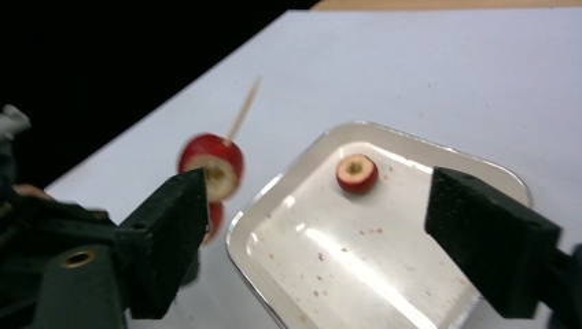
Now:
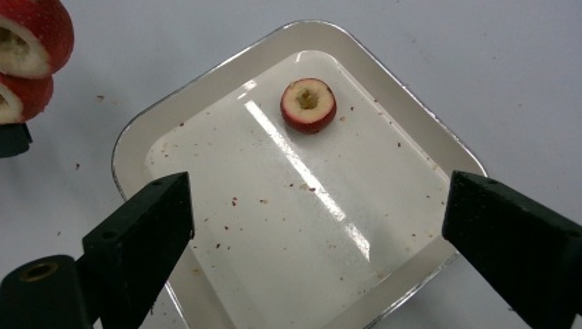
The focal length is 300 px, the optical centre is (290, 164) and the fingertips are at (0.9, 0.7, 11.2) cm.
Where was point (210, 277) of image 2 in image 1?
[315, 320]
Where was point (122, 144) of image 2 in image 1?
[232, 236]
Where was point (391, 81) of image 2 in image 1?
[413, 141]
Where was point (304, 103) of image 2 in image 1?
[353, 172]
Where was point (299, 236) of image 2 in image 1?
[380, 268]
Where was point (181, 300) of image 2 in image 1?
out of view
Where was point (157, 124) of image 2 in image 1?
[252, 220]
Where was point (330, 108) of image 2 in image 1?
[372, 168]
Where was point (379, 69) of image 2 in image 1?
[400, 136]
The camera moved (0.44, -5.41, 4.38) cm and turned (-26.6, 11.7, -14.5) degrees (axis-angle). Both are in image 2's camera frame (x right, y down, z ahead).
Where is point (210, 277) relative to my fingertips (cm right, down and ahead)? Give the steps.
Same point in image 1: (315, 320)
Lens distortion: small
Corrected for the turn = (315, 320) rotated by (26.6, -11.7, 14.5) degrees = (234, 164)
Shift in y = 164 - 277 = -113 px
Pixels from centre = 164 - 164 = 0 px
Depth = (focal length × move down - pixels from centre × move ahead) / shift = (300 × (-5.41) - 0 × 4.38) / (-113) = (-1623 - 0) / (-113) = -1623 / (-113) = 14.4 cm
Right of the camera = (x - centre x) × depth / focal length = (210 - 290) × 14.4 / 300 = -3.8 cm
Down from the camera = (y - centre y) × depth / focal length = (277 - 164) × 14.4 / 300 = 5.4 cm
Offset = (right, down, depth) - fingertips = (-3.8, 5.4, 14.4) - (0.9, 0.7, 11.2) = (-4.7, 4.7, 3.2) cm
If I closed now, would that point be between the fingertips? no
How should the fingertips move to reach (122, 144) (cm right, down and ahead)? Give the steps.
Same point in image 1: (232, 236)
Lens distortion: small
Corrected for the turn = (232, 236) rotated by (26.6, -11.7, 14.5) degrees = (164, 68)
Shift in y = 68 - 144 = -76 px
Pixels from centre = 68 - 164 = -96 px
Depth = (focal length × move down - pixels from centre × move ahead) / shift = (300 × (-5.41) - (-96) × 4.38) / (-76) = (-1623 - (-420.48)) / (-76) = -1202.52 / (-76) = 15.8 cm
Right of the camera = (x - centre x) × depth / focal length = (122 - 290) × 15.8 / 300 = -8.8 cm
Down from the camera = (y - centre y) × depth / focal length = (144 - 164) × 15.8 / 300 = -1.1 cm
Offset = (right, down, depth) - fingertips = (-8.8, -1.1, 15.8) - (0.9, 0.7, 11.2) = (-9.7, -1.8, 4.6) cm
If I closed now, would that point be between the fingertips? no
